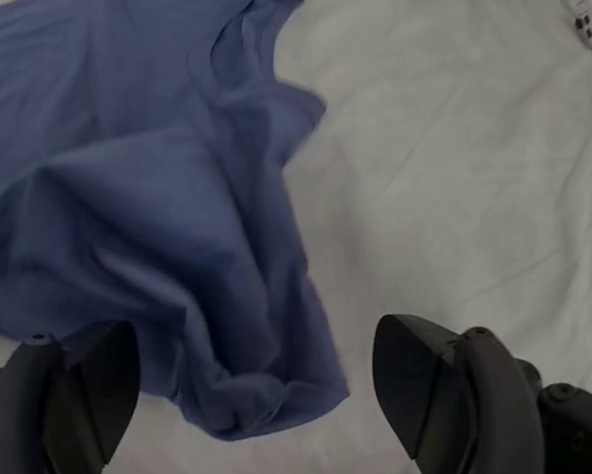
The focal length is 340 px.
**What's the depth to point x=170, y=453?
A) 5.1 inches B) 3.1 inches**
A) 5.1 inches

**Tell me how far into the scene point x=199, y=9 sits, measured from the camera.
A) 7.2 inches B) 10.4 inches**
B) 10.4 inches

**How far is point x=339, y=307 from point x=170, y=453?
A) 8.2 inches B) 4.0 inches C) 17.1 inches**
B) 4.0 inches

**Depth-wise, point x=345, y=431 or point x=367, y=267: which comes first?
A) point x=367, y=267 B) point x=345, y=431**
B) point x=345, y=431

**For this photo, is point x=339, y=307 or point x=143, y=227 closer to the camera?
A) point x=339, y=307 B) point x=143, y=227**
B) point x=143, y=227

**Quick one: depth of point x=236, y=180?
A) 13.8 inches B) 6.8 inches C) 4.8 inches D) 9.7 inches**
B) 6.8 inches

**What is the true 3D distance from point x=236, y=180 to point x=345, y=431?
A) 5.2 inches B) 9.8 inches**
A) 5.2 inches

